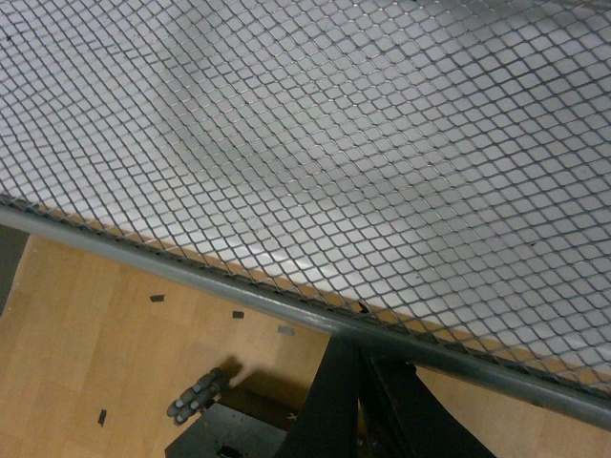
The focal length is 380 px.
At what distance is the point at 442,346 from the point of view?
8.3 centimetres

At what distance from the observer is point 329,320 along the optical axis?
0.283 feet

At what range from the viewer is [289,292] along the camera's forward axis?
0.094 m

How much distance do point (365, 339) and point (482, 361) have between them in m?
0.025

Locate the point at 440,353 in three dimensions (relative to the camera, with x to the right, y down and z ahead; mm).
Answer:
(29, 26, 82)

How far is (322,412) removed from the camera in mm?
67

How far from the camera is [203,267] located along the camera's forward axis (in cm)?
9.5

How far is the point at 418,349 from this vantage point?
0.274 feet

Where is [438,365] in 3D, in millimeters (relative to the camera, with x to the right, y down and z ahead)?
(29, 29, 82)

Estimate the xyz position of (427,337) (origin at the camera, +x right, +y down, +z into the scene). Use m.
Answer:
(0.028, 0.024, 0.086)

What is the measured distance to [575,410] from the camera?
74 millimetres

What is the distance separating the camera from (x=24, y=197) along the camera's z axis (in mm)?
120

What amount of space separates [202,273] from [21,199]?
0.061 metres

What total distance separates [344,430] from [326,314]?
0.095ft

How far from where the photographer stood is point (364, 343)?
0.082m
